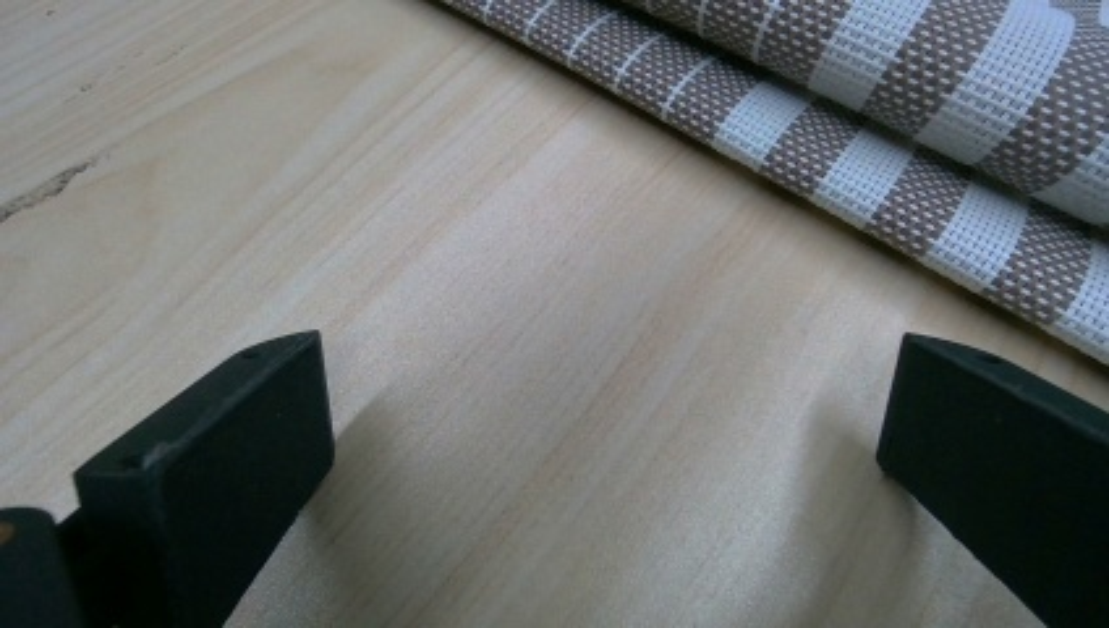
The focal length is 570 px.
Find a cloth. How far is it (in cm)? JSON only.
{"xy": [1000, 242], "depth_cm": 10.3}
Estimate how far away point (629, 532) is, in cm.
9.3
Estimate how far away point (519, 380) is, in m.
0.104
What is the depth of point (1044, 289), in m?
0.100
